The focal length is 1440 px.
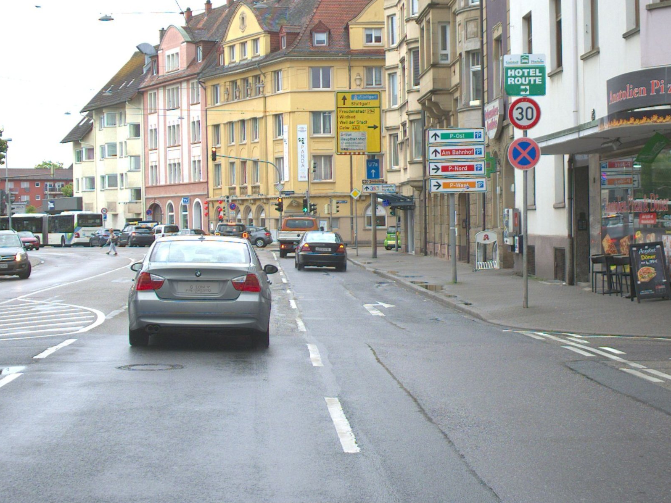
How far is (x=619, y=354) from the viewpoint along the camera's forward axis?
17.4 metres

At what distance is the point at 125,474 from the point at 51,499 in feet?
2.85

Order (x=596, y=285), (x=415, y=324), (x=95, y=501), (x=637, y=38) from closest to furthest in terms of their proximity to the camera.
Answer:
(x=95, y=501), (x=415, y=324), (x=637, y=38), (x=596, y=285)

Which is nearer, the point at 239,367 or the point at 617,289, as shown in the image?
the point at 239,367

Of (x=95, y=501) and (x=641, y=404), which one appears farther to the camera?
(x=641, y=404)

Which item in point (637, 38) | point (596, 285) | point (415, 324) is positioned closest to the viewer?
point (415, 324)

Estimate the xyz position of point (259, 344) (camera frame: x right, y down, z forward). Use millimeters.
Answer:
(-916, 1107, 17262)

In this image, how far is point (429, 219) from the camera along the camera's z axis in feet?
227

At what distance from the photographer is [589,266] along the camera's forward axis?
33.3m

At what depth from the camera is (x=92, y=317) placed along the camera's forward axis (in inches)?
922

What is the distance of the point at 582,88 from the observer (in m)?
33.8

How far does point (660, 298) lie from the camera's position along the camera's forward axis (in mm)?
25782

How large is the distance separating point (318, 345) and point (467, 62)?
37.5 metres

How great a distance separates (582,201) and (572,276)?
2753 millimetres

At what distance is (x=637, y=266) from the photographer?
2859 cm

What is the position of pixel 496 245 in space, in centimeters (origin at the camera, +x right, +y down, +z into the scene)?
(523, -20, 4687)

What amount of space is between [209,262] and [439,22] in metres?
42.0

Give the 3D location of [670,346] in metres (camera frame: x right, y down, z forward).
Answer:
(4.37, 1.23, 18.83)

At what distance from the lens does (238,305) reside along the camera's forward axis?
16625mm

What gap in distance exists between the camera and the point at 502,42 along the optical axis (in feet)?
150

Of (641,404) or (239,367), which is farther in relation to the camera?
(239,367)

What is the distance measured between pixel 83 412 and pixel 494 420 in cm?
328

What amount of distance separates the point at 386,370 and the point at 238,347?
9.86 ft
